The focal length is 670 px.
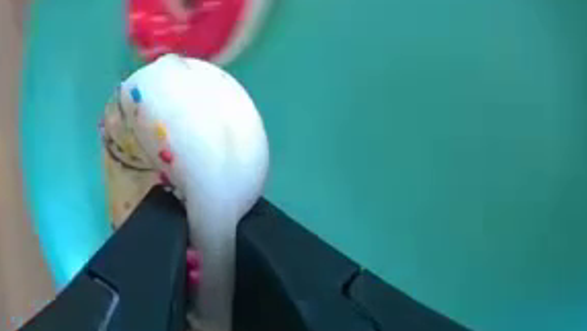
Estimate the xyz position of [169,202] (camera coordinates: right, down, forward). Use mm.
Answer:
(-18, 5, 96)

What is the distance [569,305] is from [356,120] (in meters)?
0.064

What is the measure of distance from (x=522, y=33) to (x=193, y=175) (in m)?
0.097

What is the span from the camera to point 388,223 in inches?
6.94

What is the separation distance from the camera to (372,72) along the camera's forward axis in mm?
180

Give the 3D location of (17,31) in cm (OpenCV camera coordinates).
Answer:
(-11.7, -5.7, 26.7)

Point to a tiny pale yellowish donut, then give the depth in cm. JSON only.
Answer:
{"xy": [187, 144], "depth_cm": 9.7}

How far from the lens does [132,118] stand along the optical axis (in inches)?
4.16

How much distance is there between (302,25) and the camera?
0.626 ft

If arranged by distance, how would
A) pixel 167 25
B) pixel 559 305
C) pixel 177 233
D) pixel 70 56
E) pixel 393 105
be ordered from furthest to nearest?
pixel 70 56, pixel 167 25, pixel 393 105, pixel 559 305, pixel 177 233

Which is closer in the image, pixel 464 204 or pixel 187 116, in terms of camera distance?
pixel 187 116

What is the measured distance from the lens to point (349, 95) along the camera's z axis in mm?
183

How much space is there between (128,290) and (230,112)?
0.040 meters

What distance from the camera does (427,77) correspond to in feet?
0.566

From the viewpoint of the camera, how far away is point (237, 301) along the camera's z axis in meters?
0.095

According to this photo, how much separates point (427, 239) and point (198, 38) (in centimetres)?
8.3

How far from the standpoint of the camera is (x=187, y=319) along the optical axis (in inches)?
3.79

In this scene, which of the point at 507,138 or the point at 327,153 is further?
the point at 327,153
